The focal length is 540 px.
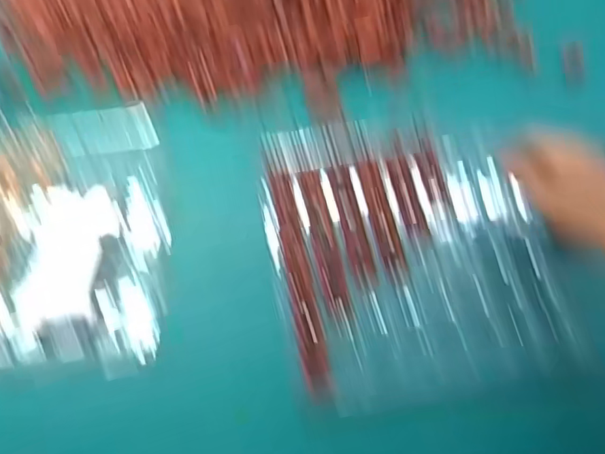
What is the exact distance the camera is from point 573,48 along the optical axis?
70.6 centimetres

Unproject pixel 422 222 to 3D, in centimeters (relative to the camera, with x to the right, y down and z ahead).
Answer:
(12.8, -0.6, 58.5)

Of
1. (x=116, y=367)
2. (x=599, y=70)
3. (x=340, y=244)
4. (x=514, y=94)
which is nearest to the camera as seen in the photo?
(x=116, y=367)

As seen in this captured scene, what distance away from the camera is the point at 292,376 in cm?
55.6

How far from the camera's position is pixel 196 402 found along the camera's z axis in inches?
21.47

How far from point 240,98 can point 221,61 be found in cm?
5.8

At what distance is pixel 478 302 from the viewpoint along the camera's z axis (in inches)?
21.48

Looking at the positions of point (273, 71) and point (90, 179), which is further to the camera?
point (273, 71)

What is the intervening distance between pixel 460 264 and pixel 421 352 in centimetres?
10.3

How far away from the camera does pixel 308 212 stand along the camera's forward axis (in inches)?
23.29

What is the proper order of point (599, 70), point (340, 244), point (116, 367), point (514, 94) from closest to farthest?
point (116, 367)
point (340, 244)
point (514, 94)
point (599, 70)

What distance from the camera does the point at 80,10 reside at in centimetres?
68.8

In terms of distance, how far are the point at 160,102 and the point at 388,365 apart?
1.369ft

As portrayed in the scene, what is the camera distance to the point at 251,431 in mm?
549

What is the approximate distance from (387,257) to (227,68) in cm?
32.1

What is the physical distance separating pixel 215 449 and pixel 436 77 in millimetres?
498

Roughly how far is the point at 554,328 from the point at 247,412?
1.024ft

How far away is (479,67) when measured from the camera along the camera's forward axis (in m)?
0.694

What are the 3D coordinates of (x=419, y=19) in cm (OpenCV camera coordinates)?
(15.8, -28.3, 72.4)

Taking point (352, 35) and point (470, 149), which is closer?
point (470, 149)

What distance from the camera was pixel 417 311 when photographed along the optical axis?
543 millimetres

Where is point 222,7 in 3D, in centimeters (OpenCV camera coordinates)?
(-10.7, -29.3, 69.1)
